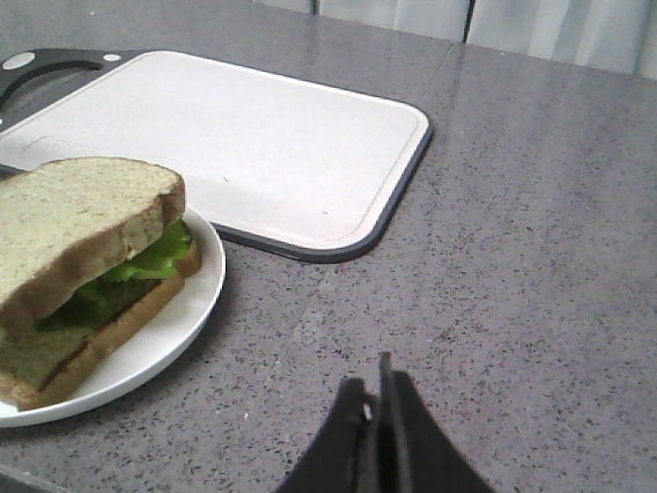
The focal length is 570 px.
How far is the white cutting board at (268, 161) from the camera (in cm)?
47.9
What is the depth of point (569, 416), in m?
0.297
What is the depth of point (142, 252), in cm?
30.0
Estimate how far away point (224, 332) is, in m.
0.319
